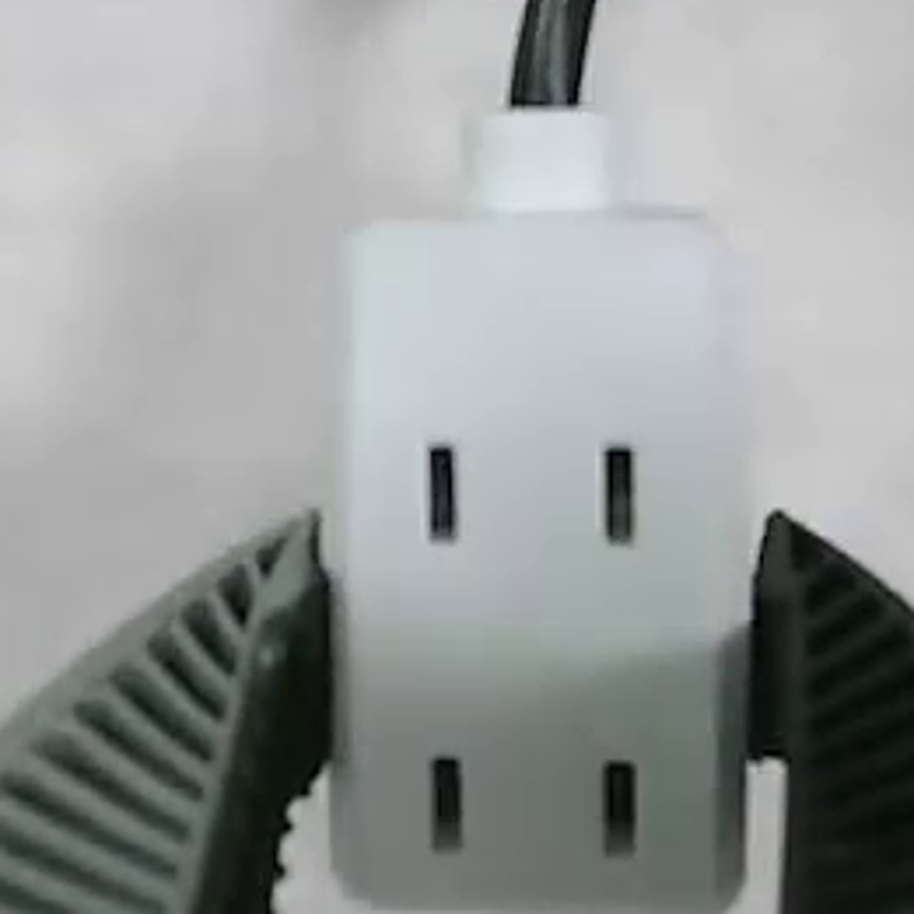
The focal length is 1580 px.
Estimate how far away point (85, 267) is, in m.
0.15
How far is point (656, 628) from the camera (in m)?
0.11
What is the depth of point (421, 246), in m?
0.11
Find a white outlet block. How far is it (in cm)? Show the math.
Position in the image: (534, 442)
Edges: (541, 211), (541, 912)
Apparent span = 912 − 211 = 701 px
Actual span ≈ 4.9 cm
Depth = focal length × actual span ÷ apparent span = 1580 × 4.9 ÷ 701 = 11.0 cm
